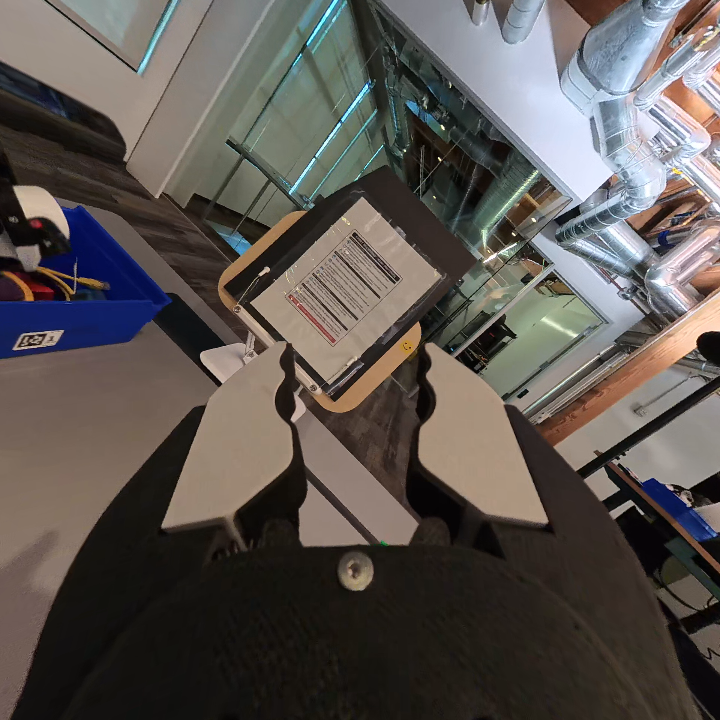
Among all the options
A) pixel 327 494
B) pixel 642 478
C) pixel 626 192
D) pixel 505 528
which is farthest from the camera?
pixel 642 478

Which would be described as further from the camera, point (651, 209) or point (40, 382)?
point (651, 209)

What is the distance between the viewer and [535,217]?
312.2cm

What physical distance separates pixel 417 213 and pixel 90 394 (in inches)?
24.88

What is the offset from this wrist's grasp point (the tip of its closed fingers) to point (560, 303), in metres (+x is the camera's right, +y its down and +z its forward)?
(3.108, -0.875, 4.546)

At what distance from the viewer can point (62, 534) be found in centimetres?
28.0

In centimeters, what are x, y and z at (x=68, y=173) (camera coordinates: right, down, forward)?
(-203.7, -130.4, 211.1)

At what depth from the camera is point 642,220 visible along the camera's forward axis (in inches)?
128.53

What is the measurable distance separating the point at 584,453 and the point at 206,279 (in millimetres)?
5395

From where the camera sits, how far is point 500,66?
224.9 centimetres

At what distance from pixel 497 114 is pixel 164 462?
123.55 inches

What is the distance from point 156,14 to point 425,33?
2.048 metres

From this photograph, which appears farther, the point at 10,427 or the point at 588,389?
the point at 588,389

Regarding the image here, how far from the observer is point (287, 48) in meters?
3.271

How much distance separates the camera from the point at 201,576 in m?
0.049

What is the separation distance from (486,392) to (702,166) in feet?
10.230

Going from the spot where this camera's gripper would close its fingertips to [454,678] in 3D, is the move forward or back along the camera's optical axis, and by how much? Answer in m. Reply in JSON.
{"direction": "back", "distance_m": 0.106}

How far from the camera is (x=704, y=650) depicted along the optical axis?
11.049 ft

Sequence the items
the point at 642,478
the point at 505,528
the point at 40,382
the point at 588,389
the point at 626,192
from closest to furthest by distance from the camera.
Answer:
1. the point at 505,528
2. the point at 40,382
3. the point at 626,192
4. the point at 588,389
5. the point at 642,478

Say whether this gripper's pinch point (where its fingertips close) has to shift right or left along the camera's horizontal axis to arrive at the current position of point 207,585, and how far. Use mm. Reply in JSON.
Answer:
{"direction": "left", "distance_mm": 23}

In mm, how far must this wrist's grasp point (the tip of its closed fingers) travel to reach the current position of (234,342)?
631

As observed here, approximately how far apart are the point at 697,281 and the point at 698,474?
3.235 meters

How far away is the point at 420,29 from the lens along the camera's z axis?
2305 mm

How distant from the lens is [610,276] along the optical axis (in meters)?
3.441

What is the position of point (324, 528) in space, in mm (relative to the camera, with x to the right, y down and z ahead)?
(-60, 284, 508)

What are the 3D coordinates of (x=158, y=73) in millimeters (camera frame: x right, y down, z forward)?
(-1685, -2398, 2530)

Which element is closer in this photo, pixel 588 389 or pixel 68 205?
pixel 68 205
